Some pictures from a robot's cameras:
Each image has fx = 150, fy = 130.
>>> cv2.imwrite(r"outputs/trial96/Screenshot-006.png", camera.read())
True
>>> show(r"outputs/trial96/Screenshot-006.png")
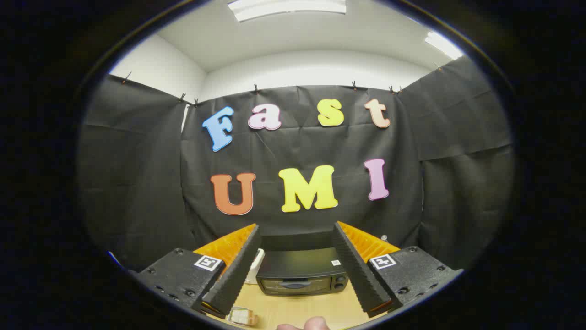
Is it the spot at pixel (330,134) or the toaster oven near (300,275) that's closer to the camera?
toaster oven near (300,275)
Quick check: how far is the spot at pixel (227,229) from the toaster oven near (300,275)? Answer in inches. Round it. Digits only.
24
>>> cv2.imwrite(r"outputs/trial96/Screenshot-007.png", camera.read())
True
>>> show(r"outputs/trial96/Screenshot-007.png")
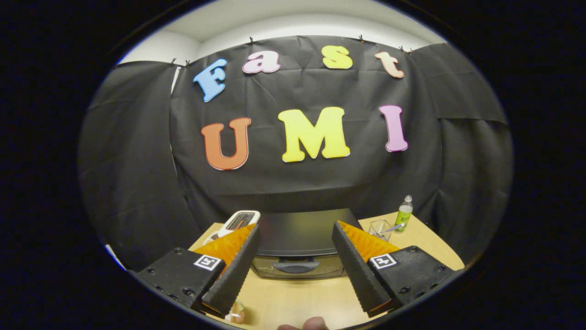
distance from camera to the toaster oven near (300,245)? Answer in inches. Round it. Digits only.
14
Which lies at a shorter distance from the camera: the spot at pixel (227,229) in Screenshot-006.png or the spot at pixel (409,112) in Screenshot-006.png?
spot at pixel (227,229) in Screenshot-006.png
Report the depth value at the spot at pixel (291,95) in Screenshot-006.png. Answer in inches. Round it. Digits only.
42
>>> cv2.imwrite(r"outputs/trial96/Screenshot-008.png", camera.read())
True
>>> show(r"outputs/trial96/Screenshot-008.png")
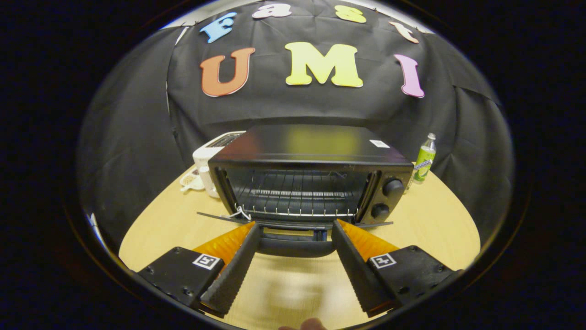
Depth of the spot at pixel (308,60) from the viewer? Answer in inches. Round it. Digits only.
20
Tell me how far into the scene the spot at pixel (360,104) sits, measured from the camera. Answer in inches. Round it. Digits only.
23
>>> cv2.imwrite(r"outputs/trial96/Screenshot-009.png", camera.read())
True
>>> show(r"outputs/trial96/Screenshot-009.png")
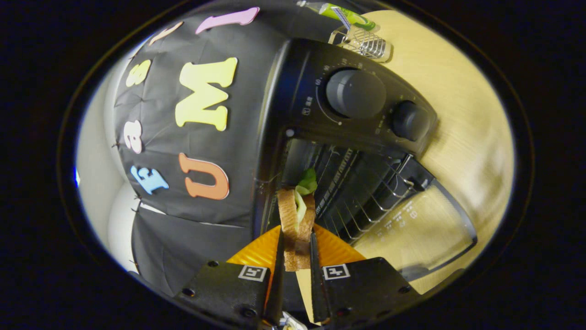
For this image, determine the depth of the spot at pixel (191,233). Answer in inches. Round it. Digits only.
27
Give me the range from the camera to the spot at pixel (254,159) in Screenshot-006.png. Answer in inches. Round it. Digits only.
37
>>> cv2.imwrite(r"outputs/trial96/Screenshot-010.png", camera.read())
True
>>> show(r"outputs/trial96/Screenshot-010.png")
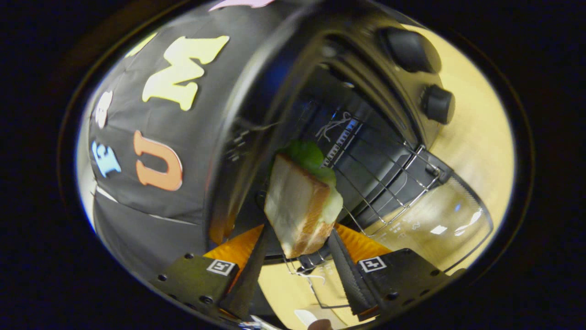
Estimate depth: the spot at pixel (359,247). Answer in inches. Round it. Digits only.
3
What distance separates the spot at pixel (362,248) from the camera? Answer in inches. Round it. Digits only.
3
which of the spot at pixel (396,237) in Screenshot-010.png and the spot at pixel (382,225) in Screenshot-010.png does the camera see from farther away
spot at pixel (382,225) in Screenshot-010.png
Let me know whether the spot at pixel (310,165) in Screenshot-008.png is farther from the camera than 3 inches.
Yes.
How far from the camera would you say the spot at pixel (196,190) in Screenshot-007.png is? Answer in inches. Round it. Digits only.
30
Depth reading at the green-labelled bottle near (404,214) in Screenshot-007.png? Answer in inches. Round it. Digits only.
18
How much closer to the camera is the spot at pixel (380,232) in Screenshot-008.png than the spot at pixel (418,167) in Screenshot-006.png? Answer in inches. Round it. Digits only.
25
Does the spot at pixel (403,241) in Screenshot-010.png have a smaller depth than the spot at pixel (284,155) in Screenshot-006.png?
Yes.
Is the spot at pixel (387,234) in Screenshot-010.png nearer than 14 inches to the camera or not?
Yes.
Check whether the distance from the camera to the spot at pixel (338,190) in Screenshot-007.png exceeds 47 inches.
No.
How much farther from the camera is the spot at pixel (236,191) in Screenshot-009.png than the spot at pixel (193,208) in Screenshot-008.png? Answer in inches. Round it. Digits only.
13
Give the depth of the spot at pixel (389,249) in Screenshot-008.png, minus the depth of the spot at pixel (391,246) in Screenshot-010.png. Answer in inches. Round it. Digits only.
-2
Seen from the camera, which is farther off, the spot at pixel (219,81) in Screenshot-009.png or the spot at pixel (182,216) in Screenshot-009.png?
spot at pixel (182,216) in Screenshot-009.png
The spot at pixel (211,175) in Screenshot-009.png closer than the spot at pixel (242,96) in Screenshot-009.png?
No.
